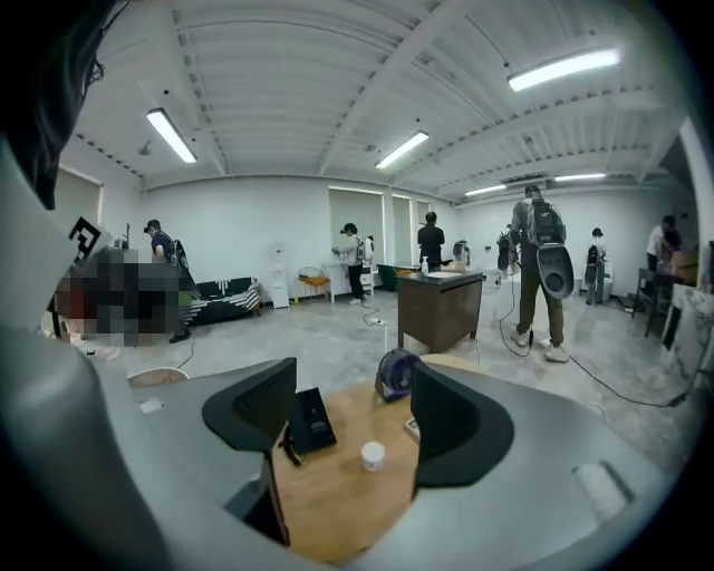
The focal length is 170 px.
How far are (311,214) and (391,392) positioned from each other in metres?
3.360

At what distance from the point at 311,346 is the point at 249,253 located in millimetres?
2208

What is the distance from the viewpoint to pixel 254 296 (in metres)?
2.407

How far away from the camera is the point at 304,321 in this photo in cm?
232.6

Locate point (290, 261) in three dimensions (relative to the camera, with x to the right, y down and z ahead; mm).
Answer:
(-1268, -346, 3139)

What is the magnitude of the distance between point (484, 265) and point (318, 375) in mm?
5285

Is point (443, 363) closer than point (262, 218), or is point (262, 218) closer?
point (443, 363)

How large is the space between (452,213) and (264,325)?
5.844m

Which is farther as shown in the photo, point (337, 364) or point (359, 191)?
point (359, 191)

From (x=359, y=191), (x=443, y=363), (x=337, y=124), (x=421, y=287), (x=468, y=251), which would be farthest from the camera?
(x=468, y=251)

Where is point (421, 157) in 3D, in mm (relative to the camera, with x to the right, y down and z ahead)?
(1277, -2379, 2751)

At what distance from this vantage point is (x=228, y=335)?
1.835m

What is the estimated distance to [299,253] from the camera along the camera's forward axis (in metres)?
3.198

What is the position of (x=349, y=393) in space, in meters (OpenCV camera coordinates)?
(-0.023, 0.433, 0.567)

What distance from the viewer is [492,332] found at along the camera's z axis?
1.580 meters

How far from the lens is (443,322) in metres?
1.189

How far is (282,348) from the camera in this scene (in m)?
1.613

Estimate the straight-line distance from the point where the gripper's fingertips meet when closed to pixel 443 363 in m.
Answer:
0.790

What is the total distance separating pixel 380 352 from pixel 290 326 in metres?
1.311

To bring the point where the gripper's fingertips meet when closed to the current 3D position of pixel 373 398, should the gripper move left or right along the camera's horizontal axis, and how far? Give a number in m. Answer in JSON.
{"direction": "right", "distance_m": 0.070}

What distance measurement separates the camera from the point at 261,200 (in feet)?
9.040

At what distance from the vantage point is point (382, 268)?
372.7 centimetres

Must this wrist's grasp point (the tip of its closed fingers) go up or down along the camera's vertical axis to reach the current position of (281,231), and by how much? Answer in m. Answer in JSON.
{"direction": "up", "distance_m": 0.970}

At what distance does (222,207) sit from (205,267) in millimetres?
1116

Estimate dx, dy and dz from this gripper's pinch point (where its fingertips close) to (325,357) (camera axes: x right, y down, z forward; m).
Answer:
(-0.280, 0.681, 1.373)

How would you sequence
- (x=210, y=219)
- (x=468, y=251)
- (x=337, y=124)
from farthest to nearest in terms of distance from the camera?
(x=468, y=251)
(x=210, y=219)
(x=337, y=124)

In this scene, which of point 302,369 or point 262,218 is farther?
point 262,218
